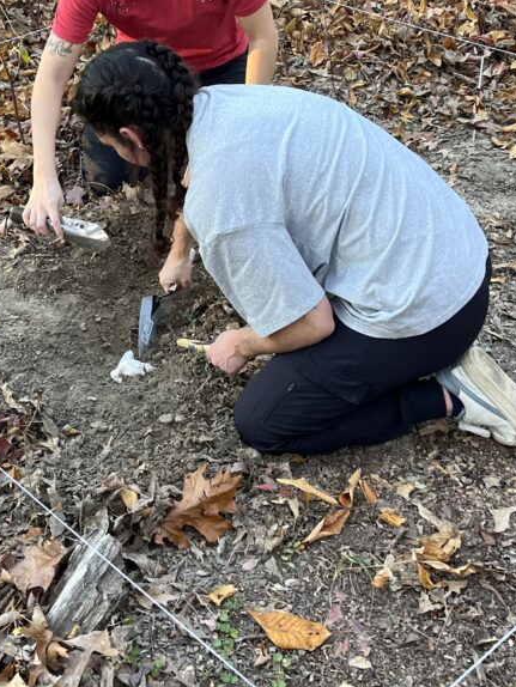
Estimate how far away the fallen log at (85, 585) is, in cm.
233.0
